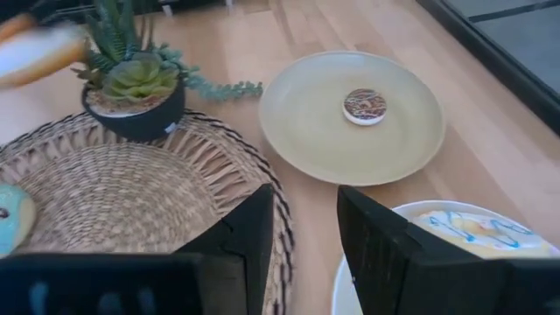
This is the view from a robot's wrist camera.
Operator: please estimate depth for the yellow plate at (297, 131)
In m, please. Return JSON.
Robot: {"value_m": 0.319}
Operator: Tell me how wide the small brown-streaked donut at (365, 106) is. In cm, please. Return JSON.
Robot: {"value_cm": 4.6}
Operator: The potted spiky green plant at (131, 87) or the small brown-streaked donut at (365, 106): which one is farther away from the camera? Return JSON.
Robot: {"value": "small brown-streaked donut"}
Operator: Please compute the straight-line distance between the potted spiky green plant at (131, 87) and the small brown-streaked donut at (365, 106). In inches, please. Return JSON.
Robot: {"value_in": 9.5}
